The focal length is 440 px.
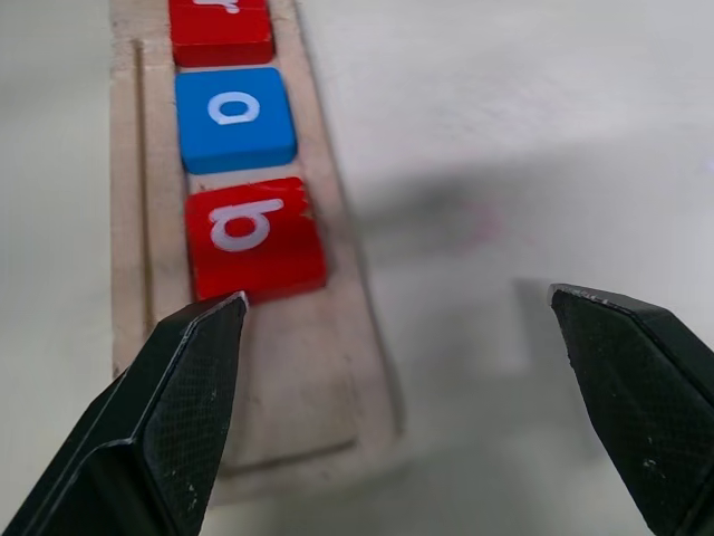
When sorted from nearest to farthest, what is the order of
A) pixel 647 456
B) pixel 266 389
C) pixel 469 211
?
pixel 647 456 → pixel 266 389 → pixel 469 211

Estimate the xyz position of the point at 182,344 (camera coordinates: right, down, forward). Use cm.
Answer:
(-2.7, 1.2, 7.0)

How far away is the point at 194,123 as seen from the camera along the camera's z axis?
12.6 cm

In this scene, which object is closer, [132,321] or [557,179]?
[132,321]

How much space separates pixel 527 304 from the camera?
4.83 inches

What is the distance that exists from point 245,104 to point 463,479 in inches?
4.60

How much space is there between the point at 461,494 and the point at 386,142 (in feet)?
0.33

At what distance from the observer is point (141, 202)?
0.12 metres

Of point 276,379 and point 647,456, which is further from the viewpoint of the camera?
point 276,379

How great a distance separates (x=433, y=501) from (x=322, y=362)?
1.60 inches

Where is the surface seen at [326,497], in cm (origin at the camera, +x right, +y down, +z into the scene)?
(-0.6, 5.1, 9.8)

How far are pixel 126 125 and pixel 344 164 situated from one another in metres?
0.07

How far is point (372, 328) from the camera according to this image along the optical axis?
0.11 meters

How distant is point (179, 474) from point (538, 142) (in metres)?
0.14

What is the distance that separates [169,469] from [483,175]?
11.8 cm

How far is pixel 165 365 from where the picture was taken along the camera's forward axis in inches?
2.58

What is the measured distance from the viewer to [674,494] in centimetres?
6.3

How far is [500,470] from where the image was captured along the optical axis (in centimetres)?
10.3

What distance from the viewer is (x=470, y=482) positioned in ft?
0.34

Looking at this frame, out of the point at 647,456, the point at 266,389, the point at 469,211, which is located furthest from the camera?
the point at 469,211

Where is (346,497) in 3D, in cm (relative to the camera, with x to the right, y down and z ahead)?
(-0.1, 5.2, 9.9)

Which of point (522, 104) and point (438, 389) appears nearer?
point (438, 389)

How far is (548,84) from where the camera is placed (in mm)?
159
